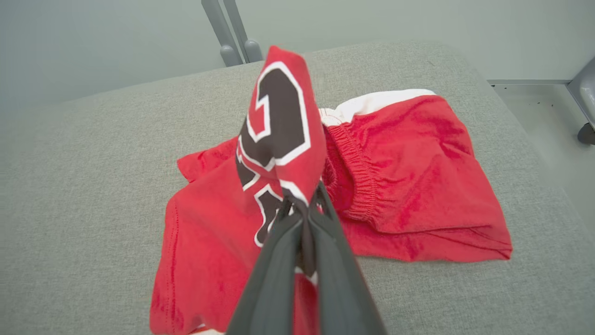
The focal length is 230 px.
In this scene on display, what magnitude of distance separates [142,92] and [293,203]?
15.95 inches

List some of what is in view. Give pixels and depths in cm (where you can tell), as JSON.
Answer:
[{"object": "caster", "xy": [587, 132]}, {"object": "garment", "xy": [279, 125], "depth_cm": 9.1}]

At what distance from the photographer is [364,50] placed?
36.7cm

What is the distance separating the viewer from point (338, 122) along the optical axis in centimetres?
21.3

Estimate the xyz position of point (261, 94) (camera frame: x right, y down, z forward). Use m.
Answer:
(-0.015, -0.030, 0.095)

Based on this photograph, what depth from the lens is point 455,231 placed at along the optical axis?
183 millimetres

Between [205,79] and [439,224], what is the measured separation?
1.226ft

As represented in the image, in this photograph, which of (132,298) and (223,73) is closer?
(132,298)

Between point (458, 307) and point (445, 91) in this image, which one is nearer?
point (458, 307)

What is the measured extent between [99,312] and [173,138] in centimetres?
19.6

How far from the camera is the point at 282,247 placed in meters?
0.070

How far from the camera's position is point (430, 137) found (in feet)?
0.740

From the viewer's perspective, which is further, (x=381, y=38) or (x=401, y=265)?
(x=381, y=38)

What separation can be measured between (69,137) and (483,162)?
54.3 cm

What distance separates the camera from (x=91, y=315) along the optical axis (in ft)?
0.670

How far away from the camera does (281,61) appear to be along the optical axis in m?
0.092

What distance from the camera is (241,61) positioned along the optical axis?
675 millimetres

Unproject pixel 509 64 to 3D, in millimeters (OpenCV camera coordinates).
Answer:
(638, -306, 668)
